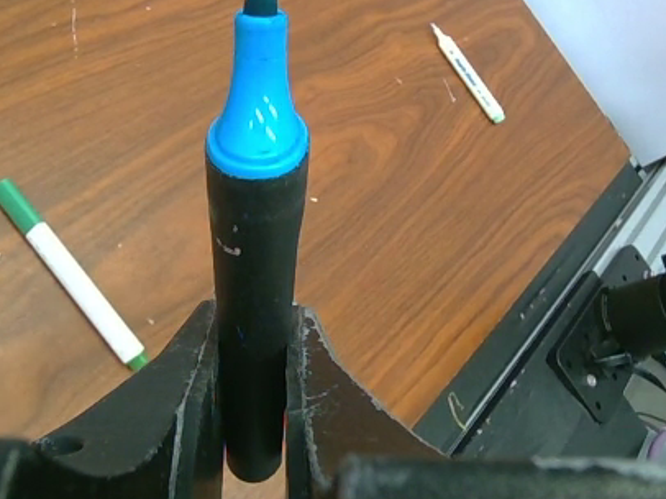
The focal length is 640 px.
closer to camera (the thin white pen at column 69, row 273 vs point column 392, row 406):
the thin white pen at column 69, row 273
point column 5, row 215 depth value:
32.5 centimetres
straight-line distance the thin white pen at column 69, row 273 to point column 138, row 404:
26.5 centimetres
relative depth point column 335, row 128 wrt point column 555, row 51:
-24.2 centimetres
